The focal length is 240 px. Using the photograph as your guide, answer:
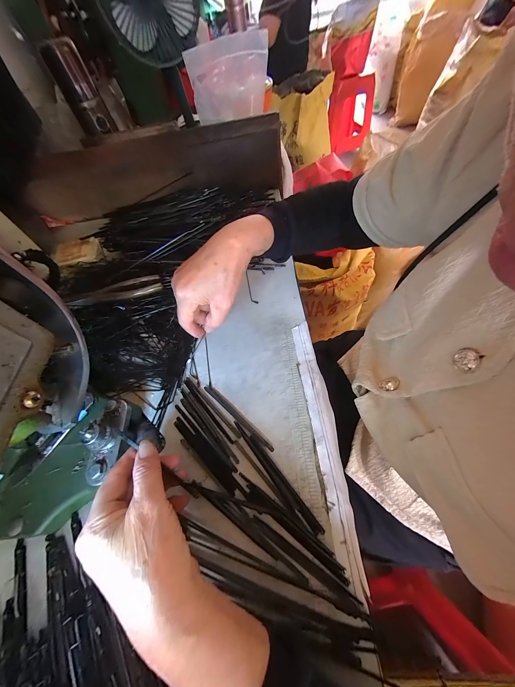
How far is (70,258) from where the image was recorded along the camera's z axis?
1.456ft

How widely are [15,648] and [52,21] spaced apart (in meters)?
1.182

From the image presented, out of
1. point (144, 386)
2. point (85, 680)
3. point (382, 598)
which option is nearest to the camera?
point (85, 680)

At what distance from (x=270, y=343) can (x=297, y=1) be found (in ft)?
7.440

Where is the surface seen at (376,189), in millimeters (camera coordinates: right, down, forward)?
(133, -171, 263)

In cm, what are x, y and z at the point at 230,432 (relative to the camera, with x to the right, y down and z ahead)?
(-2.9, 9.6, 25.7)

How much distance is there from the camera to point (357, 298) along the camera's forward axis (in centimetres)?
65.8

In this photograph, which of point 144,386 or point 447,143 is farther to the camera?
point 144,386

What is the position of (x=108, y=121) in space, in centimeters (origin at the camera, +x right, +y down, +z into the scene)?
(-30.5, -45.3, 48.1)

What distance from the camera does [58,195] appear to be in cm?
48.0

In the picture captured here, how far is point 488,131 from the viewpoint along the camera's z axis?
15.8 cm

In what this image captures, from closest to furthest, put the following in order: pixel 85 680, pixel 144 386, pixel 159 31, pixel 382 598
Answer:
pixel 85 680 → pixel 144 386 → pixel 159 31 → pixel 382 598

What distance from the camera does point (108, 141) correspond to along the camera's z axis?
44.9cm

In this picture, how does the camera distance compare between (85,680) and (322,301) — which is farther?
(322,301)

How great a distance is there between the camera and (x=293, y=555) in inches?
7.80

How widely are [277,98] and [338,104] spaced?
1.032 m

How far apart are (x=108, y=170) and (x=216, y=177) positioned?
211 millimetres

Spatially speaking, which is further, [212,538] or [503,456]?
[212,538]

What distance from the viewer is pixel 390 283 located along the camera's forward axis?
0.846m

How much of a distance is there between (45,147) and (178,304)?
0.633 m

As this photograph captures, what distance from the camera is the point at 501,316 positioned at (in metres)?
0.152

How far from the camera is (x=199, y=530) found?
8.54 inches
